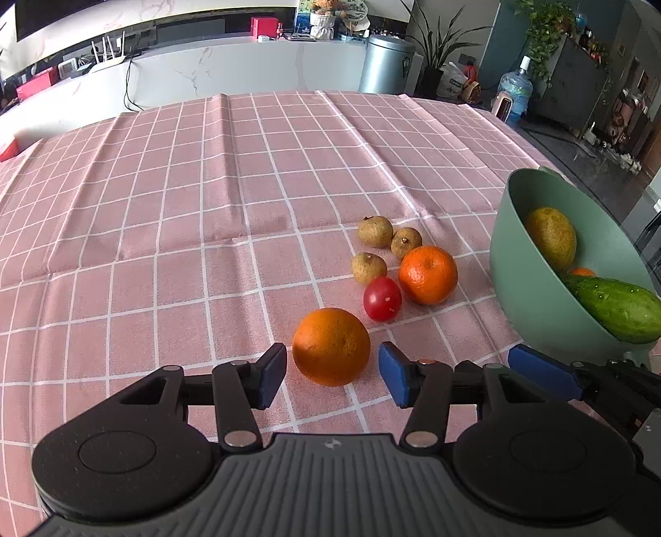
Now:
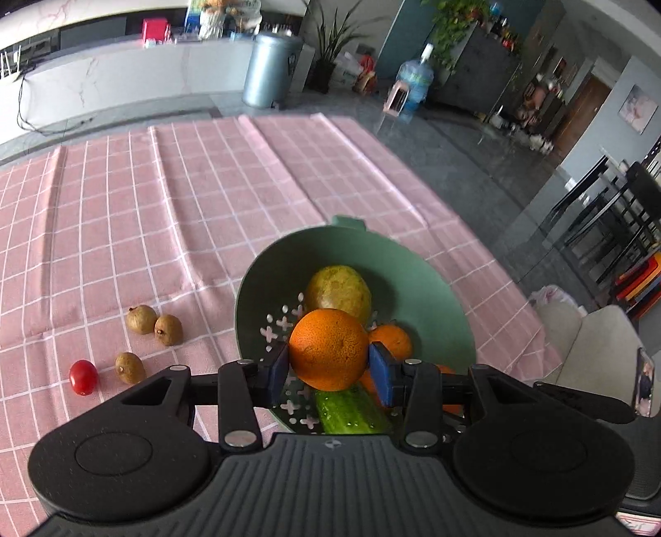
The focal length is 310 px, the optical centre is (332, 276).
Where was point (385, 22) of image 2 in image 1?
[485, 32]
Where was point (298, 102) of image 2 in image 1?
hidden
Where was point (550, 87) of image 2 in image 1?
[636, 102]
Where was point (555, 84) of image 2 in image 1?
[639, 99]
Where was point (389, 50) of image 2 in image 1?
[489, 60]
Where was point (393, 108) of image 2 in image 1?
[499, 118]
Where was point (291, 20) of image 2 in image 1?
[395, 26]
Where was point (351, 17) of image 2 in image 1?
[455, 25]
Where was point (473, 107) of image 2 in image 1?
[569, 121]
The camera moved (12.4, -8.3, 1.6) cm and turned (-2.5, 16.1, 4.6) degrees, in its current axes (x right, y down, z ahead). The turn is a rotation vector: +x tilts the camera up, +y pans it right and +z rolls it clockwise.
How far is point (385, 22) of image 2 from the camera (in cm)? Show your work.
Match in image 1: (485, 32)
Lens distortion: too large to triangulate
Depth by eye ≈ 171.6 cm
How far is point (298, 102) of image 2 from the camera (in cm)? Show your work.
Match in image 1: hidden, so can't triangulate
Depth by eye ≈ 157.5 cm
